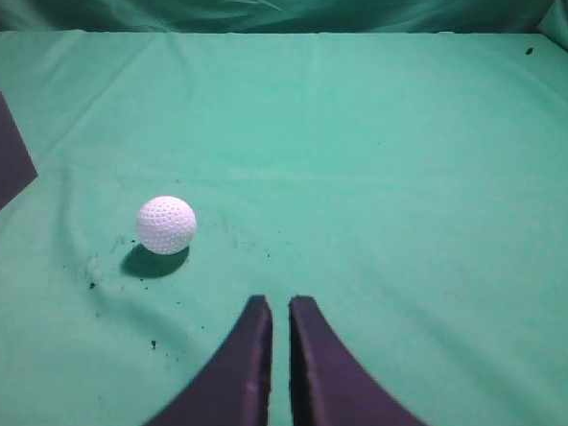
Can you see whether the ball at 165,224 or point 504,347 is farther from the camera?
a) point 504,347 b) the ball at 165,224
b
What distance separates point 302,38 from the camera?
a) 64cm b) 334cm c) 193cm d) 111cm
a
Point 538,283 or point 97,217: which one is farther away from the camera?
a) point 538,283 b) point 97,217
b
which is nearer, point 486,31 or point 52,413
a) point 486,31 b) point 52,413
b
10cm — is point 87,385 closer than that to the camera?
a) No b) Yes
a
